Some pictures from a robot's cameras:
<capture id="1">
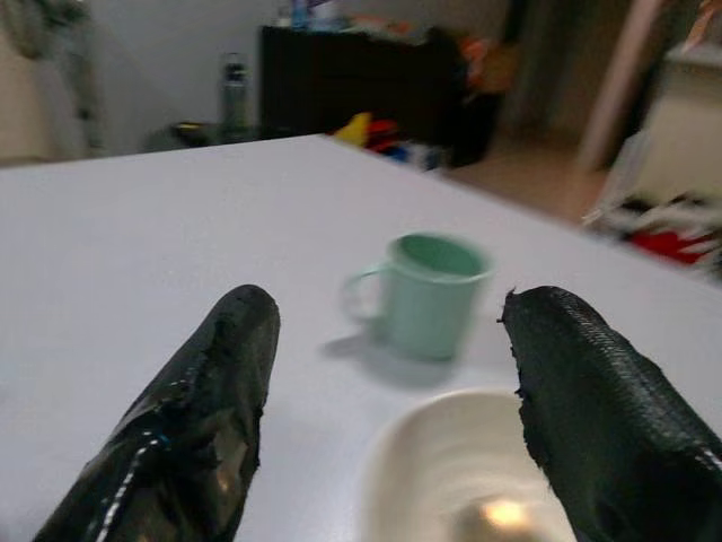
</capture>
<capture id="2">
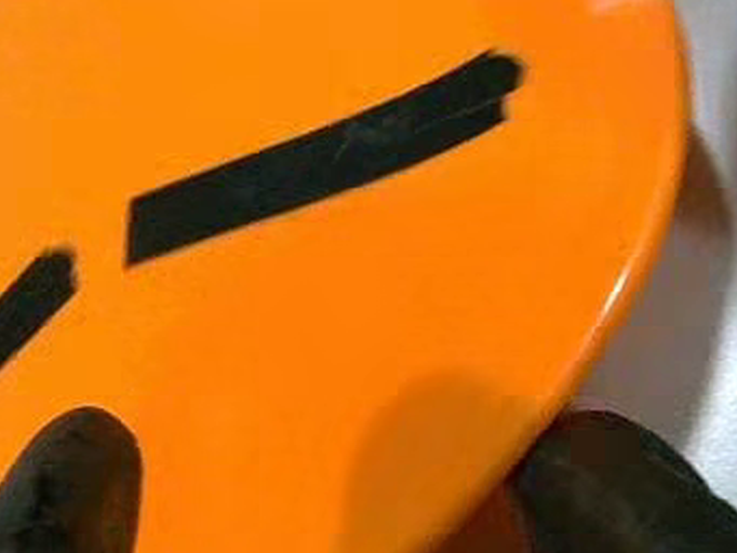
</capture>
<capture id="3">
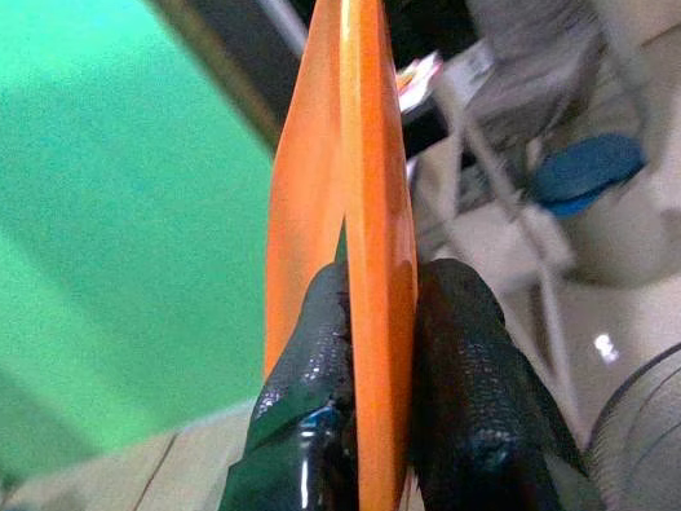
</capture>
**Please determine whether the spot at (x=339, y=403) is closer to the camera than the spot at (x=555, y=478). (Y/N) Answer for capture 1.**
N

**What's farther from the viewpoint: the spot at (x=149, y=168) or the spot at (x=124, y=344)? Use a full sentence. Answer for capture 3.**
Of the spot at (x=149, y=168) and the spot at (x=124, y=344), the more distant from the viewpoint is the spot at (x=124, y=344).

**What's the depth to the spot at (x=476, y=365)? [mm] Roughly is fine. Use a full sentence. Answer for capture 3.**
The distance from the camera to the spot at (x=476, y=365) is 65 mm.

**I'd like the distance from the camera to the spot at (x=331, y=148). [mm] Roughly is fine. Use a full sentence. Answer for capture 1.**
The distance between the lens and the spot at (x=331, y=148) is 866 mm.

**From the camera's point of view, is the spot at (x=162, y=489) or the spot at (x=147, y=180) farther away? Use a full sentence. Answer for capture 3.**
When the spot at (x=147, y=180) and the spot at (x=162, y=489) are compared by camera distance, the farther is the spot at (x=162, y=489).

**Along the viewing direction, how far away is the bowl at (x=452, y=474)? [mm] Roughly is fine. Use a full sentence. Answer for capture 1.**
The estimated depth of the bowl at (x=452, y=474) from the camera is 254 mm.

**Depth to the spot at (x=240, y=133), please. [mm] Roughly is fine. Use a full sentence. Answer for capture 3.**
The picture puts the spot at (x=240, y=133) at a depth of 317 mm.

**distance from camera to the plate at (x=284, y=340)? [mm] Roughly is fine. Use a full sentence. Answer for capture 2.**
The plate at (x=284, y=340) has a depth from the camera of 132 mm.

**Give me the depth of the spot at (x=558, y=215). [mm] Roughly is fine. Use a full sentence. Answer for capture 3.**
The range from the camera to the spot at (x=558, y=215) is 1079 mm.

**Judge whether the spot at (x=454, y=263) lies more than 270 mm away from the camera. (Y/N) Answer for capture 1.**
Y

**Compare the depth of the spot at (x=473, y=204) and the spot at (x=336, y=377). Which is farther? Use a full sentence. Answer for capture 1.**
Out of the spot at (x=473, y=204) and the spot at (x=336, y=377), the one further from the camera is the spot at (x=473, y=204).

